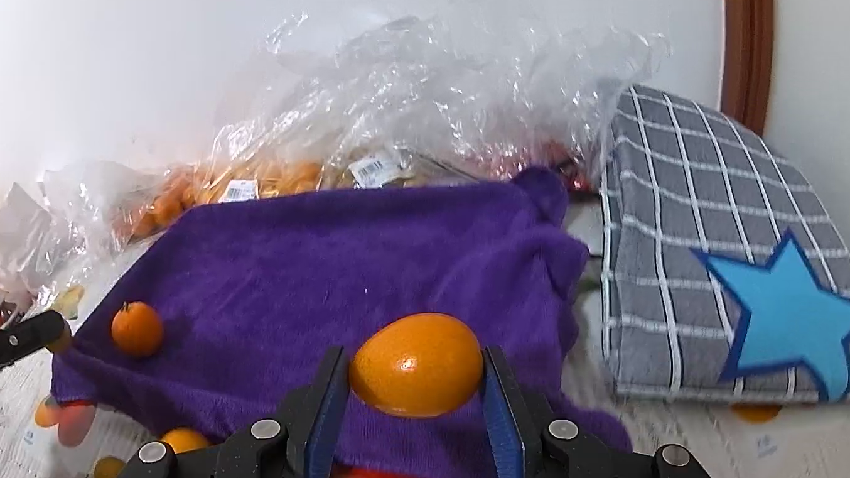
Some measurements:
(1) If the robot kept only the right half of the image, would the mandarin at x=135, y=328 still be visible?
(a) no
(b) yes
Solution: (a)
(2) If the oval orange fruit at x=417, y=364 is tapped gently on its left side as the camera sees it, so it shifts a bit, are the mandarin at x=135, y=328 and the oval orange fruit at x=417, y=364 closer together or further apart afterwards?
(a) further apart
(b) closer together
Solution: (a)
